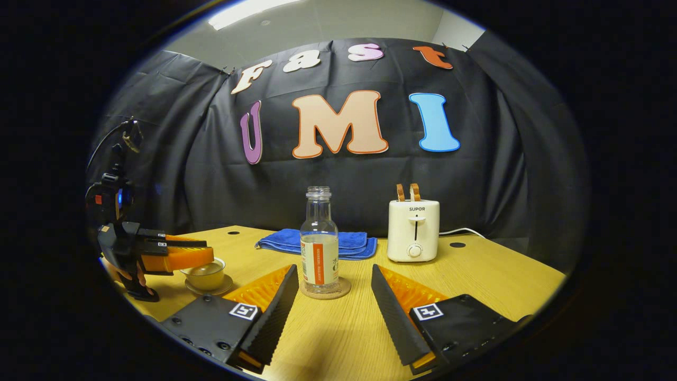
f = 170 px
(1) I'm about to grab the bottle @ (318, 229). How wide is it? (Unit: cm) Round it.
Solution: Around 5 cm
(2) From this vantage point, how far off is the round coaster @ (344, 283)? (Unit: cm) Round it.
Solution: Around 26 cm
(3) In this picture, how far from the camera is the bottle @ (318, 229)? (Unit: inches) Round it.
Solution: Around 9 in
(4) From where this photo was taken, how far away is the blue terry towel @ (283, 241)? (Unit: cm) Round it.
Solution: Around 48 cm
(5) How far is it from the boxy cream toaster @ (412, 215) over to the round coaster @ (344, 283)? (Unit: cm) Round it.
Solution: Around 21 cm
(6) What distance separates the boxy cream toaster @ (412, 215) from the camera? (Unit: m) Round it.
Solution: Around 0.33 m
